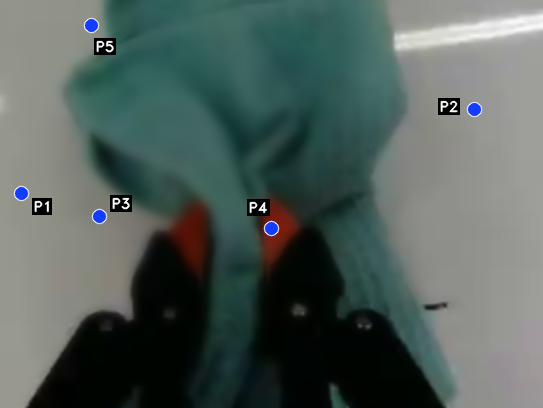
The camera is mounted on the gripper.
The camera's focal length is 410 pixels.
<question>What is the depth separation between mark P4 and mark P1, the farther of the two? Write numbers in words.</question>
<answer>seven centimetres</answer>
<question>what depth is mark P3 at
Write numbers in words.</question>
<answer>twenty-one centimetres</answer>
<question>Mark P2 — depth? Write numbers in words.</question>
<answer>twenty-three centimetres</answer>
